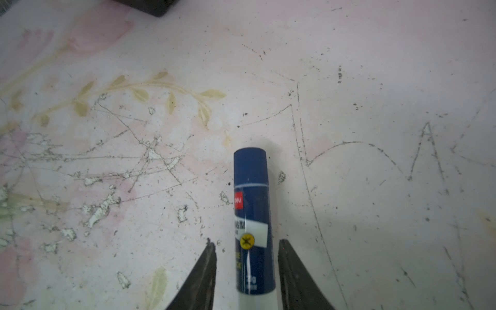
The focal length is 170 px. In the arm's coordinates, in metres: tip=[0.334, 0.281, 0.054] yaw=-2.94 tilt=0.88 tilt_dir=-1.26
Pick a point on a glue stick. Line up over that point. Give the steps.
Glue stick: at (250, 214)
Where the gripper would land: (249, 248)
Gap right in the image ≈ 0.002 m
Gap up in the image ≈ 0.018 m
Image right, in the arm's axes = (cos(yaw), sin(yaw)) = (cos(-2.94), sin(-2.94)) = (-0.980, -0.200)
Image up, in the arm's axes = (-sin(yaw), cos(yaw)) = (0.200, -0.980)
Move = gap right × image right + gap up × image up = 0.002 × (-0.980, -0.200) + 0.018 × (0.200, -0.980) = (0.002, -0.018) m
New position = tip + move = (0.334, 0.281) + (0.002, -0.018) = (0.336, 0.263) m
Length of the move = √(0.002² + (-0.018)²) = 0.018 m
Already lined up (within 0.02 m)? 0.018 < 0.02, so yes
